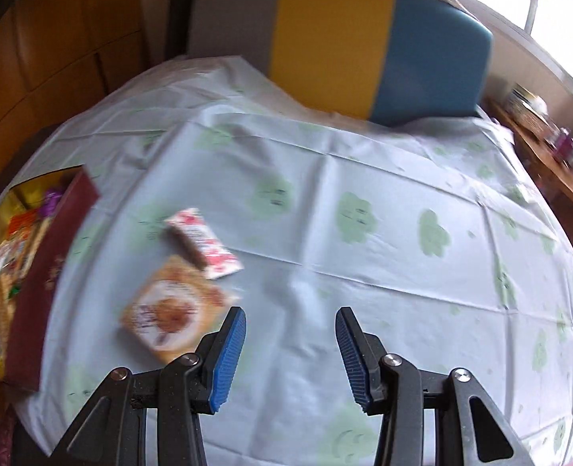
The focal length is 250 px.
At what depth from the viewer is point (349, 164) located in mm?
306

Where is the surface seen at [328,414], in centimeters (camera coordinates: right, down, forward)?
(3.2, 13.6, 14.6)

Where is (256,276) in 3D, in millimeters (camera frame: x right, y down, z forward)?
(-27, 38, 211)

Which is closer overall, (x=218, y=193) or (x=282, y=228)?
(x=282, y=228)

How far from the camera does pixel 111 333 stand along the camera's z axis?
0.539ft

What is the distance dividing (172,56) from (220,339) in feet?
4.007

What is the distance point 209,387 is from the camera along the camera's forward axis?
6.3cm

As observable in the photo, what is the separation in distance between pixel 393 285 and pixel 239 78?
69.6 cm

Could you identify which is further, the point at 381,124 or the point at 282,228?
the point at 381,124

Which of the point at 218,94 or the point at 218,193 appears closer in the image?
the point at 218,193

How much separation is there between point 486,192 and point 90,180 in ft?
1.940

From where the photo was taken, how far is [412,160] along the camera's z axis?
32.8 centimetres

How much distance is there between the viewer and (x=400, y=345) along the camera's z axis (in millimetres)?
180

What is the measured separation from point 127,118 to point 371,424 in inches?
24.12

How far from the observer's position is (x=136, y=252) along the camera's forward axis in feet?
0.699

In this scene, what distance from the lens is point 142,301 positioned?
0.165m

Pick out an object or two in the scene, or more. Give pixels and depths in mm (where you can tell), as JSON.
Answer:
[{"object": "tin", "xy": [55, 272]}, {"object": "pale tablecloth", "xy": [375, 272], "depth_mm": 221}, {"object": "red-and-white packet", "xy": [204, 244], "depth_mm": 208}, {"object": "orange packet", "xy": [174, 308], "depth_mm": 166}]

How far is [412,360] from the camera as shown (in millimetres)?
171
